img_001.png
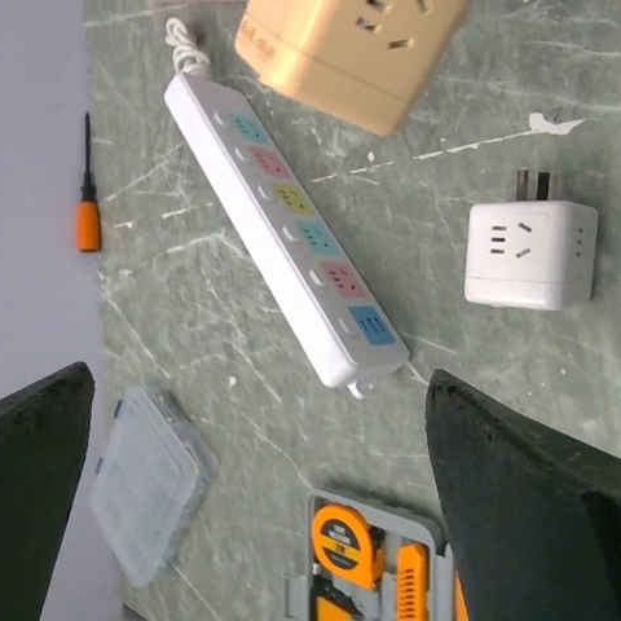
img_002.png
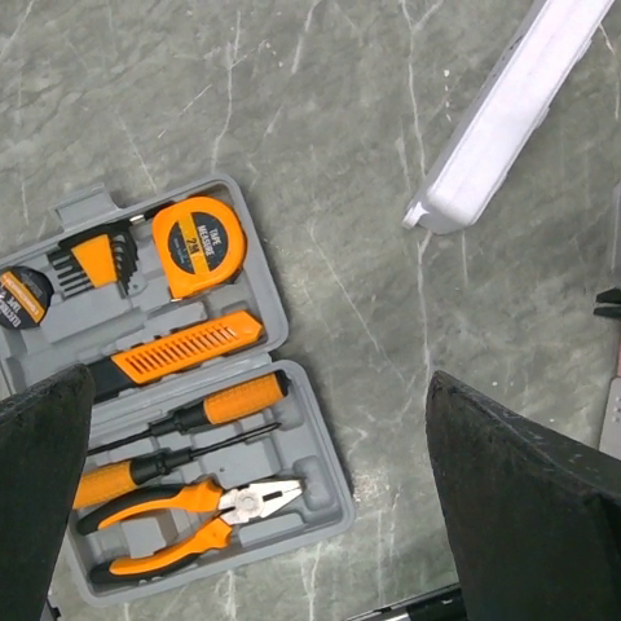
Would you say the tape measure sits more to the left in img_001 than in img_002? No.
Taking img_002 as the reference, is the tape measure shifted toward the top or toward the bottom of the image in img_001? Toward the bottom.
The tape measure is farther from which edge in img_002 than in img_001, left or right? Right.
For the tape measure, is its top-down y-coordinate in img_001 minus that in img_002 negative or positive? Positive.
